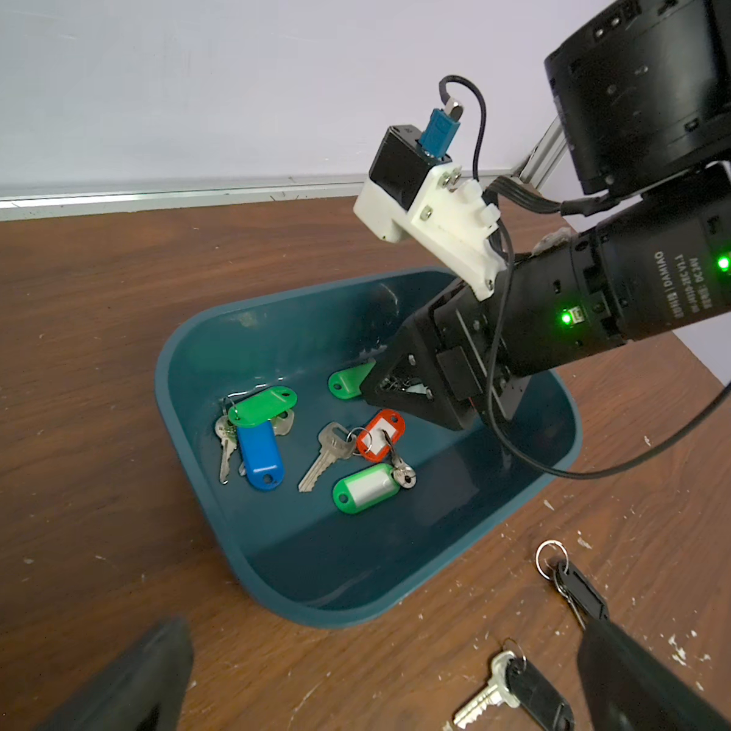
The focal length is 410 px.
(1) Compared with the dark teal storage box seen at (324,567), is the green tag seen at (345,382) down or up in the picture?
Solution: up
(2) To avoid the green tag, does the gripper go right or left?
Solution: right
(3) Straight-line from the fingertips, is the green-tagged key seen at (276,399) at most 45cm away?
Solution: yes
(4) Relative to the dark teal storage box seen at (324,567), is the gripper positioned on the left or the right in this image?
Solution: right
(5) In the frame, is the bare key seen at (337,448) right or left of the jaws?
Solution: left
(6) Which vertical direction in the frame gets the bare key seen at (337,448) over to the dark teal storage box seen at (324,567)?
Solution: down
